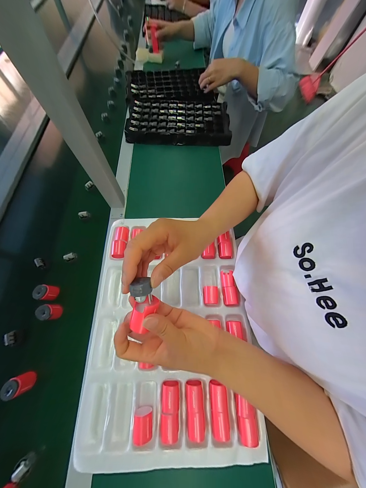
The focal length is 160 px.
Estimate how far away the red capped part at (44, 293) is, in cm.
36.0
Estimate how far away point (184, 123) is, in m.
0.578
